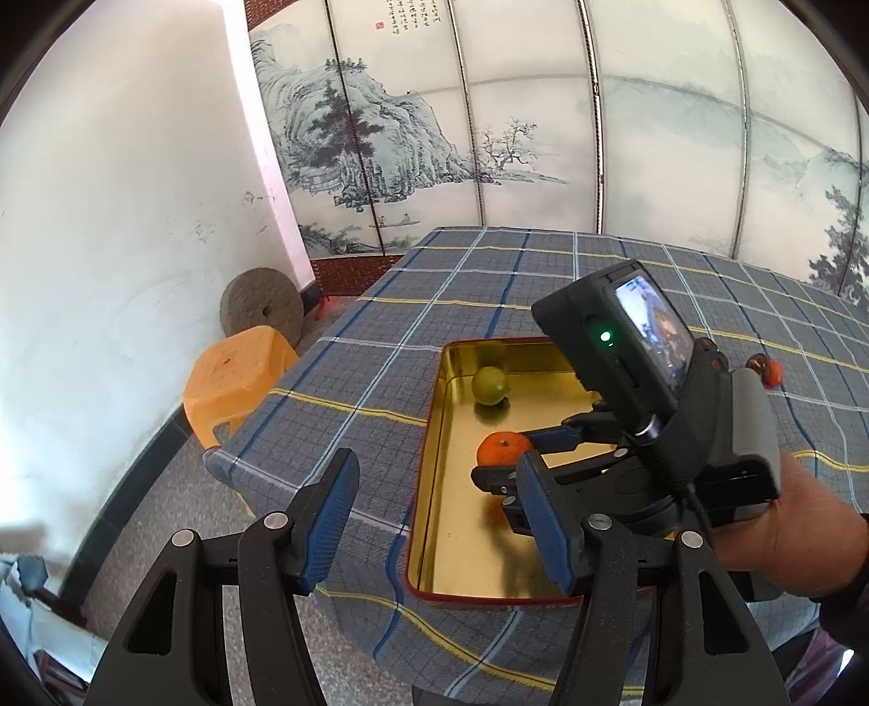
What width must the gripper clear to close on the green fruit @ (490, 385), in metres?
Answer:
Approximately 0.036 m
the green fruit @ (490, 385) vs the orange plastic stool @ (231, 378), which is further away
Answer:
The orange plastic stool
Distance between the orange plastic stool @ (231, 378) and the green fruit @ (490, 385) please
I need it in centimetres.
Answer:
Approximately 69.7 cm
